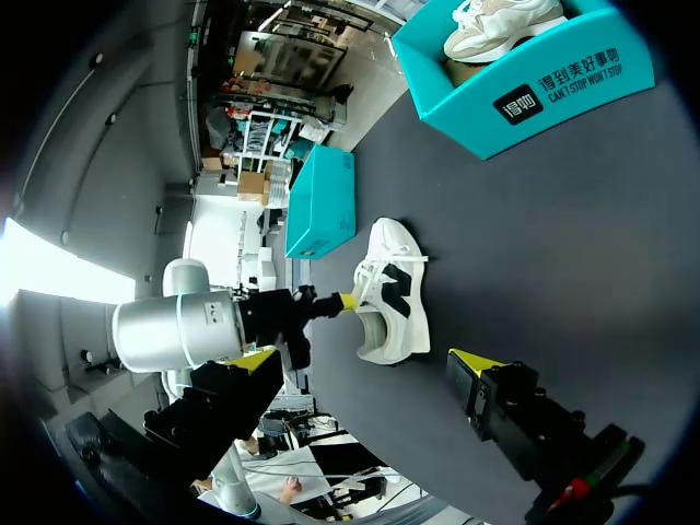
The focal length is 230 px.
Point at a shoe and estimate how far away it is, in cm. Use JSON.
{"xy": [389, 311], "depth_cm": 37.7}
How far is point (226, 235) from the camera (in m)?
4.21
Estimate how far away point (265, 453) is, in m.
3.43
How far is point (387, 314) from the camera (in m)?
0.38
